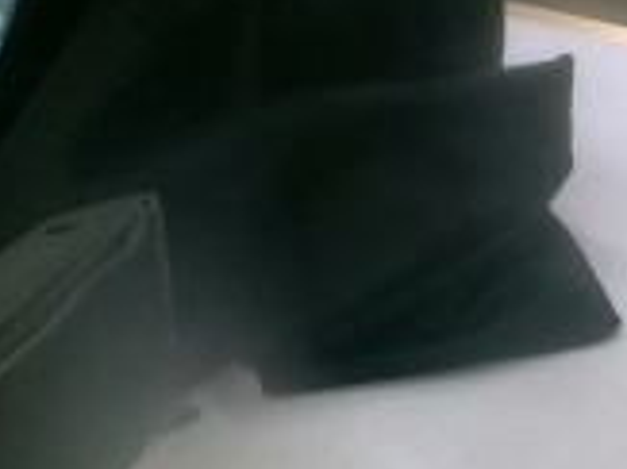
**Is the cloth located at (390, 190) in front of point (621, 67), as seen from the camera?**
Yes

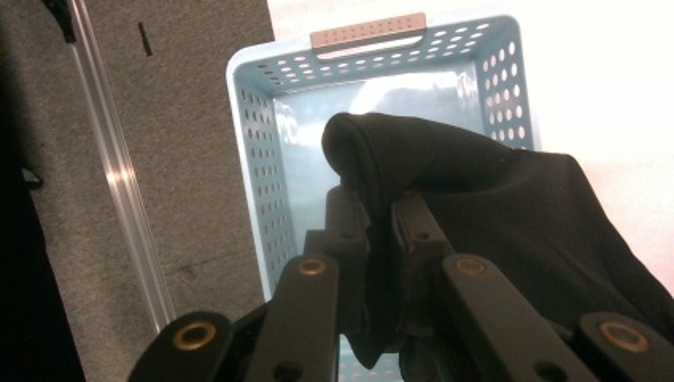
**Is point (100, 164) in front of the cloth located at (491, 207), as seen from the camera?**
No

